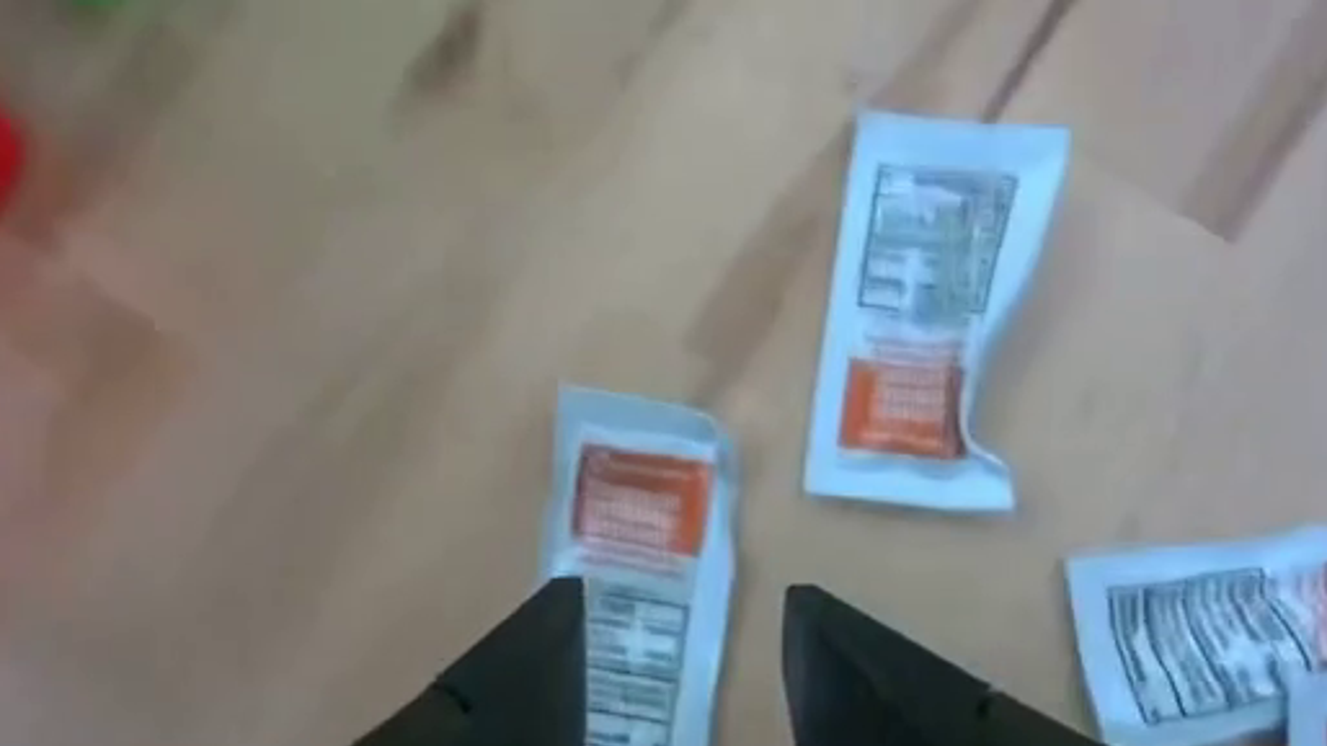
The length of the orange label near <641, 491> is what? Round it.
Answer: 0.02 m
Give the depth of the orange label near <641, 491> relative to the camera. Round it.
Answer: 0.14 m
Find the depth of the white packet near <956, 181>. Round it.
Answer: 0.14 m
